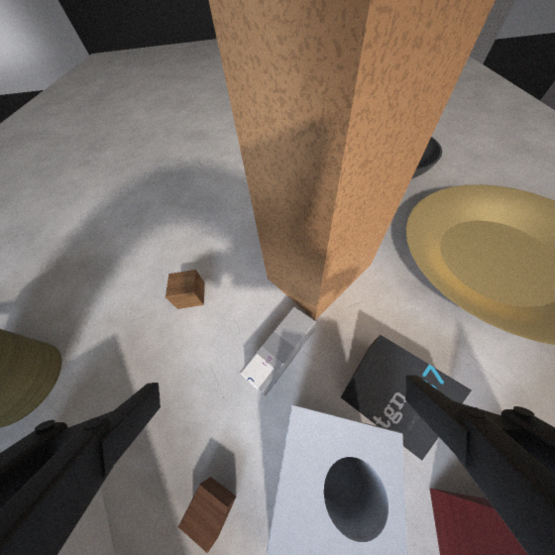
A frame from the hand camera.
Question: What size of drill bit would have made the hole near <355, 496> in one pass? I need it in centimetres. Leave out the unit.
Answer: 2.8

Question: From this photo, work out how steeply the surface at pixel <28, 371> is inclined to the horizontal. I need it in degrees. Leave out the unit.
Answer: 90

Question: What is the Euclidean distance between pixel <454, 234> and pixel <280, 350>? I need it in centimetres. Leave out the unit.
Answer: 24.7

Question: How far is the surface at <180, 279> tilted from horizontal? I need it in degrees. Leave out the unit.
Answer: 0

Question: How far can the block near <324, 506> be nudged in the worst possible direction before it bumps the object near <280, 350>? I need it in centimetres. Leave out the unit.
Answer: 2.5

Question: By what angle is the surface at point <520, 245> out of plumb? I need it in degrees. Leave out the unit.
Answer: 90

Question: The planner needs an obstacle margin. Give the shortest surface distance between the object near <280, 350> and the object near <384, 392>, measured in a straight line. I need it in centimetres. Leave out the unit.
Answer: 4.9

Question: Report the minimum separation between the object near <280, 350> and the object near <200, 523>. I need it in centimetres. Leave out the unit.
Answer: 6.5

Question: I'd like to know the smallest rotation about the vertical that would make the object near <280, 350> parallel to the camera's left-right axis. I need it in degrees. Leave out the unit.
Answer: 51

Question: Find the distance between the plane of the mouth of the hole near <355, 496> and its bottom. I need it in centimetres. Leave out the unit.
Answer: 4.8

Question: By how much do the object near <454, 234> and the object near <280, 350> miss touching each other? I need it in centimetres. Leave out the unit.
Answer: 11.7

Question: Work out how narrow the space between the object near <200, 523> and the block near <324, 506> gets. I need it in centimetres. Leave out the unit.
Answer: 3.0

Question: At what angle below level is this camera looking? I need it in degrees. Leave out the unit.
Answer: 57

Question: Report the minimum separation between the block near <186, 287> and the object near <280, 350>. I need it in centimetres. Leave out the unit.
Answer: 8.6

